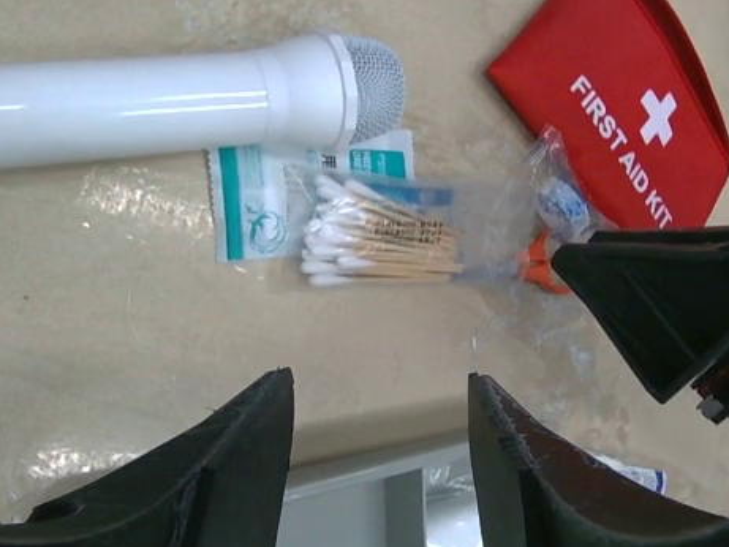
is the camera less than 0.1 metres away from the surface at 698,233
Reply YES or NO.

NO

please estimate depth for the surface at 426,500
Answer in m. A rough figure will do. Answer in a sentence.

The z-distance from the camera to the surface at 426,500 is 0.28 metres.

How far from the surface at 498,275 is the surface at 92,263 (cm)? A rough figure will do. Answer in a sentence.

The direct distance between the surface at 92,263 and the surface at 498,275 works out to 20 centimetres.

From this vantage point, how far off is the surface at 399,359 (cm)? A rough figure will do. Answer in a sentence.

In this image, the depth of the surface at 399,359 is roughly 31 centimetres.

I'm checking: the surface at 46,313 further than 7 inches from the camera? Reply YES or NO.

YES

